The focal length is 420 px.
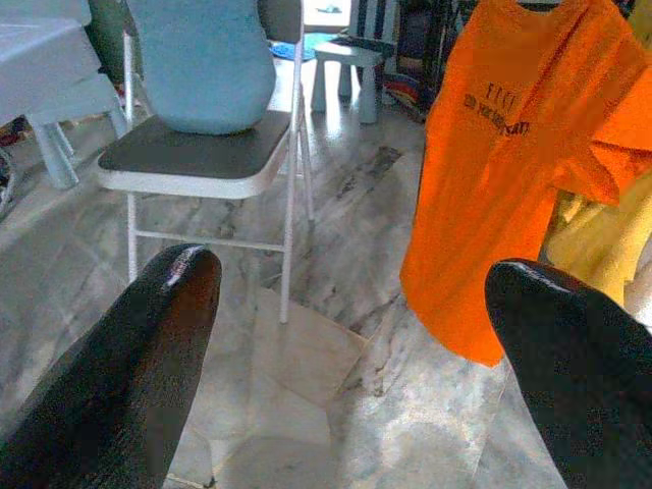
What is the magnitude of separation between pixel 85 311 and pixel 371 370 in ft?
2.33

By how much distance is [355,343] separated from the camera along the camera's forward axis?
3.087ft

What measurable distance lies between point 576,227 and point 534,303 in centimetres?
58.6

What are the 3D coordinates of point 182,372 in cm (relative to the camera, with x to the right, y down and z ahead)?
(-2.8, 2.4, 7.8)

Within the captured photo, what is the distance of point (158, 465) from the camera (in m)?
0.07

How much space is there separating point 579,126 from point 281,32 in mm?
624

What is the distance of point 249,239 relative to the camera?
1.18 meters

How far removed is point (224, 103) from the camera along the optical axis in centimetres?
83.9

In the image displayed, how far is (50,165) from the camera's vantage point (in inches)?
53.90

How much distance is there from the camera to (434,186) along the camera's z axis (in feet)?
2.57

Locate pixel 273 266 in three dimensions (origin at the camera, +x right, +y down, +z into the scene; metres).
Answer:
(-0.148, 0.056, 1.108)

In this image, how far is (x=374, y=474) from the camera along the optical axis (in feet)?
2.45

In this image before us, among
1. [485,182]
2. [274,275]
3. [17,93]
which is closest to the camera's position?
[17,93]

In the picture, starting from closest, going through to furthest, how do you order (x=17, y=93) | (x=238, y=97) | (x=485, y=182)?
1. (x=17, y=93)
2. (x=485, y=182)
3. (x=238, y=97)

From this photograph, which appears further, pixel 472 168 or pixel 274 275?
pixel 274 275

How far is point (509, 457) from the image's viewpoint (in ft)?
2.51

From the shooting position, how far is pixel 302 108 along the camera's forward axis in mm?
967

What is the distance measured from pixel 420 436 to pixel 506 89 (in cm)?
63.2

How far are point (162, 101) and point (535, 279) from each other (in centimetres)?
90.7

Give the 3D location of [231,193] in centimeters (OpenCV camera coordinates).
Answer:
(-17.9, -9.7, 76.1)

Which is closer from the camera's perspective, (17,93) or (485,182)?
(17,93)

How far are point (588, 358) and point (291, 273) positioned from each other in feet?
3.40

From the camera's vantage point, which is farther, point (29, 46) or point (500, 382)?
point (500, 382)
